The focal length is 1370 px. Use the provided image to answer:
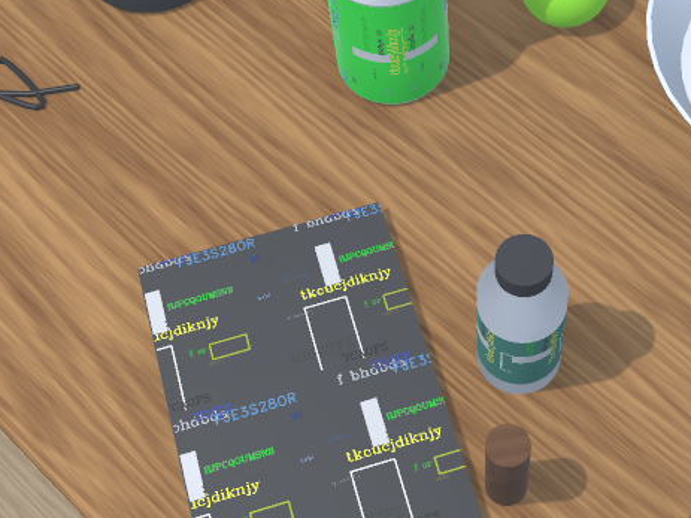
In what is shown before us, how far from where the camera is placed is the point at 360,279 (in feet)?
2.688

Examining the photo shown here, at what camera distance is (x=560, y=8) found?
870 millimetres

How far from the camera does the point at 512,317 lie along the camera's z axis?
710 millimetres

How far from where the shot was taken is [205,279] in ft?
2.718

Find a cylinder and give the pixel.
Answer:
(506,463)

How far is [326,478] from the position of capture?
76.4 cm

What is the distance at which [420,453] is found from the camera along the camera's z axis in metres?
0.766

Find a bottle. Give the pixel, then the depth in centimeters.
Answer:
(521, 315), 70.7 centimeters

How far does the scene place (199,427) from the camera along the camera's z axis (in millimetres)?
785

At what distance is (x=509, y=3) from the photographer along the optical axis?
920 millimetres
